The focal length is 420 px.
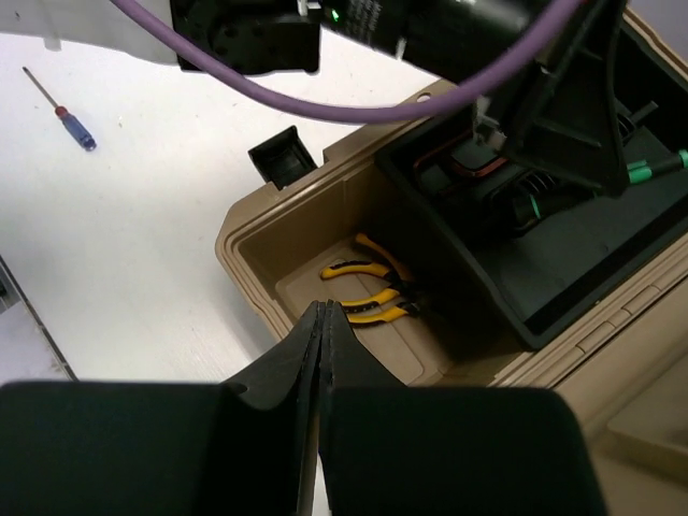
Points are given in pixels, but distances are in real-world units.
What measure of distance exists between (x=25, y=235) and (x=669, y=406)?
2.127 ft

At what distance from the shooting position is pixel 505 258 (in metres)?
0.379

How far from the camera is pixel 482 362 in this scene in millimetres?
384

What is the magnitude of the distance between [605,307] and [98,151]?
597 mm

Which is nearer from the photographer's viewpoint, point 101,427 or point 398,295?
point 101,427

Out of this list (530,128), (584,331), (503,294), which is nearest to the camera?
(530,128)

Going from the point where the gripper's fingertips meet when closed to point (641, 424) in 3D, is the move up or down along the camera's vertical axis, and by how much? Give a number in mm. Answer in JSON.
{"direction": "down", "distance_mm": 71}

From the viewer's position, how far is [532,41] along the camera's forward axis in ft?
0.646

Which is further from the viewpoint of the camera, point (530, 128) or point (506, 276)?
point (506, 276)

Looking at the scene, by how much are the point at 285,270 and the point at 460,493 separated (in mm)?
446

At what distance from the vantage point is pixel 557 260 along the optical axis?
379 millimetres

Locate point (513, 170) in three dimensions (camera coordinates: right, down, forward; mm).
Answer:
(161, -89, 399)

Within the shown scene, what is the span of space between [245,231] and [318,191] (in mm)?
69

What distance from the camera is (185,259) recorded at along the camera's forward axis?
50.7cm

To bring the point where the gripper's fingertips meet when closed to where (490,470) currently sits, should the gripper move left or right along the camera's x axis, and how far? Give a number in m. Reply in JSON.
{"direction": "right", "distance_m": 0.017}

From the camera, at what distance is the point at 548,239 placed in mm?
384

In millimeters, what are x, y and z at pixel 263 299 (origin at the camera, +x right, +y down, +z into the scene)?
(-62, 27, 323)

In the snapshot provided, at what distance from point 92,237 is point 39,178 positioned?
11.4 cm

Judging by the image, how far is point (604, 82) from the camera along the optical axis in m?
0.218

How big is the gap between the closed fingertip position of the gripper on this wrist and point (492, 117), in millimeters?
152

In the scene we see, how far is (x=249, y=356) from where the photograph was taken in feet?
1.566

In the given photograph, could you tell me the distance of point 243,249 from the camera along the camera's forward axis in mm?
349

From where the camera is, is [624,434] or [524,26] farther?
[624,434]

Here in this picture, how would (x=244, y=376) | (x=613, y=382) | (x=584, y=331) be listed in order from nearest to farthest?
(x=244, y=376)
(x=613, y=382)
(x=584, y=331)

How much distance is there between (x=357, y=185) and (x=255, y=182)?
20.1 centimetres

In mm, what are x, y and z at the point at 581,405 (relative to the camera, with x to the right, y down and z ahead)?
(163, 97, 287)

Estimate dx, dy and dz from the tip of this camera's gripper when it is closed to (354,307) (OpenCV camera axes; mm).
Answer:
(17, 33, 328)
